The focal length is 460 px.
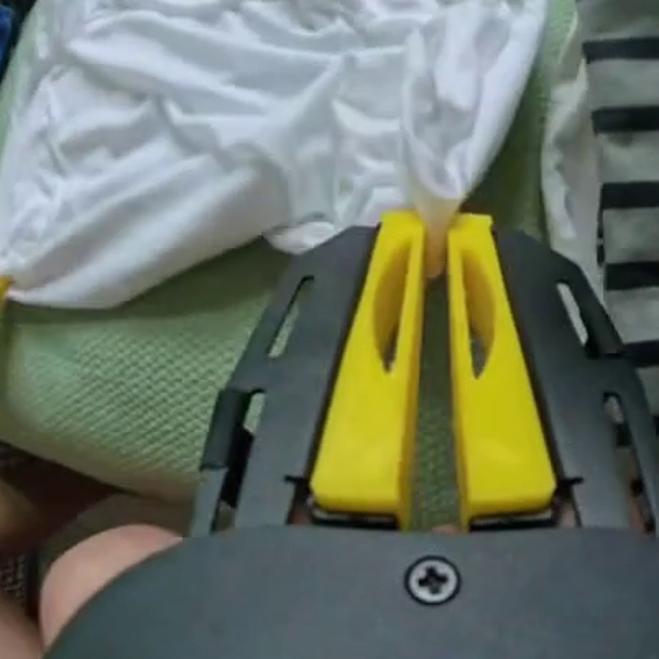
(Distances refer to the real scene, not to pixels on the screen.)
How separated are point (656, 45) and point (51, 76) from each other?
517 mm

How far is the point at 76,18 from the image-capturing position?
38.4cm

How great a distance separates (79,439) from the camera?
13.28 inches

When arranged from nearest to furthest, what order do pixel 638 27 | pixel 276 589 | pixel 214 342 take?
1. pixel 276 589
2. pixel 638 27
3. pixel 214 342

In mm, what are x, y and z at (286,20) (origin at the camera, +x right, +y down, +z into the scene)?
(-45, -237, 312)

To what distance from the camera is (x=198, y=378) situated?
300mm

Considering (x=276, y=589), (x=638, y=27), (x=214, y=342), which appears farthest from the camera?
(x=214, y=342)

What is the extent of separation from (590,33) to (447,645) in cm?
23.8

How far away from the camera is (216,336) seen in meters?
0.30

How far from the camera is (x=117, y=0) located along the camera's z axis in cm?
37.9

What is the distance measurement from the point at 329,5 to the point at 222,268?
0.21 m

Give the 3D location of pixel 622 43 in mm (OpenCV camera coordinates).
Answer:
(133, -131, 156)

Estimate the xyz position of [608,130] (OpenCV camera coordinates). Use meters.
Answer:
(0.124, -0.087, 0.166)

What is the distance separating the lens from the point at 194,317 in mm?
306

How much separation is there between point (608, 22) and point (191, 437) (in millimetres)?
339

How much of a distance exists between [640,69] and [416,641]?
0.23 metres

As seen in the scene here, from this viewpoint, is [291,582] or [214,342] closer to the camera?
[291,582]

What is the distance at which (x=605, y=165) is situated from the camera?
0.17 meters

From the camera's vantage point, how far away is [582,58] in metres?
0.17

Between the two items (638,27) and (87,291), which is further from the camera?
(87,291)

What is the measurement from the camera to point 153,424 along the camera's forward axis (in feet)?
1.02

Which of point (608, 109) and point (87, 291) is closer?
point (608, 109)
